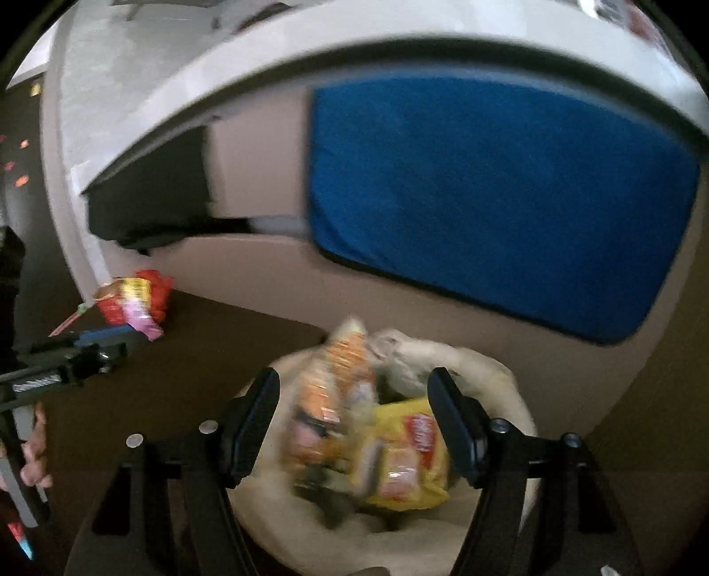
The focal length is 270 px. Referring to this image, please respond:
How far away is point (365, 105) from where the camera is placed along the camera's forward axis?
0.171m

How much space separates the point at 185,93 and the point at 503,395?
44.6 cm

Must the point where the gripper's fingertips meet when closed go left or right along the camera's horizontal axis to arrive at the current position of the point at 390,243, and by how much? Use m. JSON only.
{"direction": "right", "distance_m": 0.030}

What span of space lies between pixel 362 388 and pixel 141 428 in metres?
0.243

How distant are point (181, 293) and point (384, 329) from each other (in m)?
0.385

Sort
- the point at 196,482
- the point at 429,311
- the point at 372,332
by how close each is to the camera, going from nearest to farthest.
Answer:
the point at 196,482 → the point at 429,311 → the point at 372,332

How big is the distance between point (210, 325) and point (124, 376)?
0.505ft

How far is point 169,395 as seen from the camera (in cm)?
24.4

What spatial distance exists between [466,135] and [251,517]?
1.005ft

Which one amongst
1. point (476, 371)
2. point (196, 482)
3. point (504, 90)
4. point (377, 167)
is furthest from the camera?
point (476, 371)

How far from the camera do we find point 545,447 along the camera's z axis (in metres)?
0.060

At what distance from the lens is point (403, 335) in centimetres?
27.6

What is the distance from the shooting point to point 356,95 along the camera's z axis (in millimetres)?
169

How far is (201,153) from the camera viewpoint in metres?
0.250

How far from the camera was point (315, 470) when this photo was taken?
16.6cm

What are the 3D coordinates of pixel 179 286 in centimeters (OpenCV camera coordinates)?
(-33.3, -2.6, 44.5)

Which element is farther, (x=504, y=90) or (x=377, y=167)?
(x=377, y=167)

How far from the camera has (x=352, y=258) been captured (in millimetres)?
252

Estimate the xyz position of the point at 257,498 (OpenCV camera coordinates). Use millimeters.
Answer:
(-66, 138, 143)

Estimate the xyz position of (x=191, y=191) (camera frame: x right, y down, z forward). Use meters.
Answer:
(-0.205, -0.138, 0.283)

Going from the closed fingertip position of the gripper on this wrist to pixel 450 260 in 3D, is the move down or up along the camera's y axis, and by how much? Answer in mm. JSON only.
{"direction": "up", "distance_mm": 69}

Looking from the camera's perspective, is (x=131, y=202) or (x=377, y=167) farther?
(x=131, y=202)

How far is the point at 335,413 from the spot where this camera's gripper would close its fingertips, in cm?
6.8

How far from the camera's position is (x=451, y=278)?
0.733ft

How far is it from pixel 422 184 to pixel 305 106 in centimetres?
12.5

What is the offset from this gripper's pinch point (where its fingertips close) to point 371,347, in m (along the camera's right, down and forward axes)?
(0.017, 0.010, 0.134)

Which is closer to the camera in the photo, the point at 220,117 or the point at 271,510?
the point at 271,510
